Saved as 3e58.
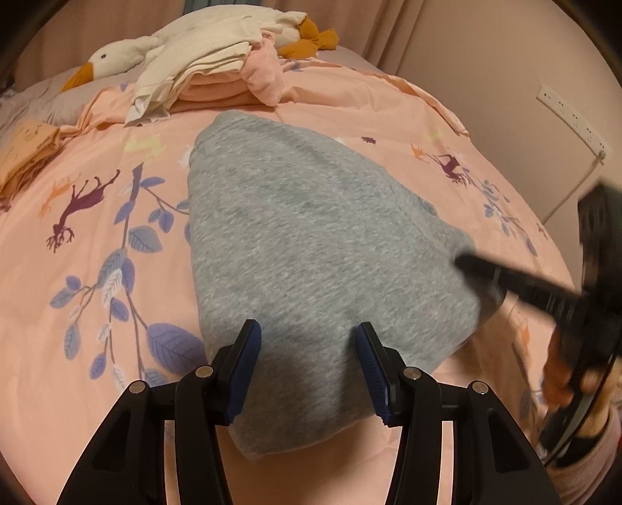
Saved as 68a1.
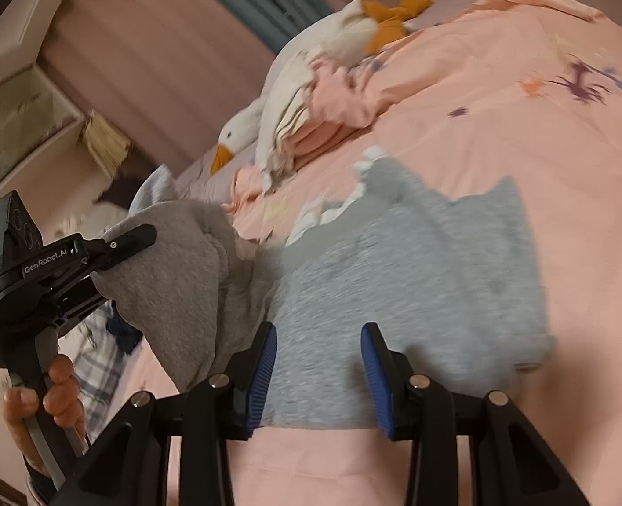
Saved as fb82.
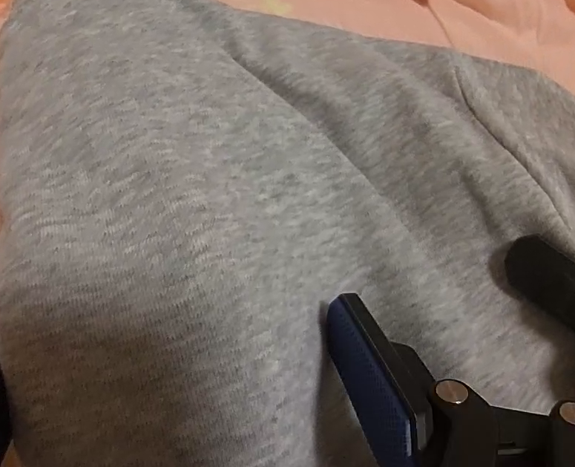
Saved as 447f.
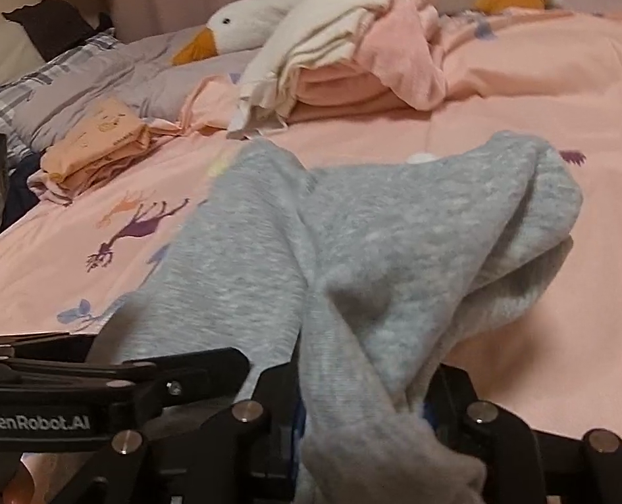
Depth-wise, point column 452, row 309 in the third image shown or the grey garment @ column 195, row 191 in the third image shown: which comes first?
The grey garment @ column 195, row 191 in the third image shown is in front.
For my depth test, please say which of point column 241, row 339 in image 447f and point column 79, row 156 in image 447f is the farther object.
Farther: point column 79, row 156 in image 447f
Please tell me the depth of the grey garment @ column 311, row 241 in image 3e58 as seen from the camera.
I'd estimate 13.9 centimetres.
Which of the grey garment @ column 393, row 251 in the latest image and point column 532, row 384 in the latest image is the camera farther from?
Point column 532, row 384 in the latest image is the farther one.
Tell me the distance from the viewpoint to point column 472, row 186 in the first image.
About 37.6 centimetres.
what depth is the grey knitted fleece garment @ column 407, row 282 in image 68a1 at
Around 19.0 centimetres.
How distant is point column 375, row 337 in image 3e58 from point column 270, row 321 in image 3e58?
roughly 5.1 centimetres
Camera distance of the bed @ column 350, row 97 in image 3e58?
That's 42.5 centimetres.
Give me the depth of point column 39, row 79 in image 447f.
Approximately 91.5 centimetres.
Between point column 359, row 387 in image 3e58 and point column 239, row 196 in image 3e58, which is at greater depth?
Looks like point column 239, row 196 in image 3e58.
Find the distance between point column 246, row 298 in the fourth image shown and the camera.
Estimated at 19.0 centimetres.
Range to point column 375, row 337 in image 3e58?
About 10.3 centimetres.
